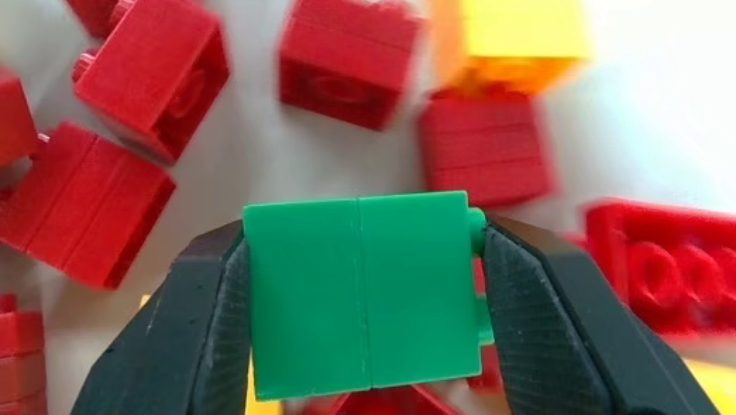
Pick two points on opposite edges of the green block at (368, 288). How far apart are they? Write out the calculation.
Real size ~ 3.2 cm
Edges: (362, 197), (376, 387)
Apparent size = sqrt((376 - 362)**2 + (387 - 197)**2) = 191 px
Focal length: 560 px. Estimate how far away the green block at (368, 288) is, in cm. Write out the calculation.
Depth = focal length * real size / apparent size = 560 * 3.2 / 191 = 9.4 cm
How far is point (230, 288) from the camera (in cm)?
7.8
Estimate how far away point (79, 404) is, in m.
0.060
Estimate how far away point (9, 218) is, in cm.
12.1
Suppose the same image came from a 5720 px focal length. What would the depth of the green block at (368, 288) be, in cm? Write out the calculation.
Depth = focal length * real size / apparent size = 5720 * 3.2 / 191 = 95.8 cm
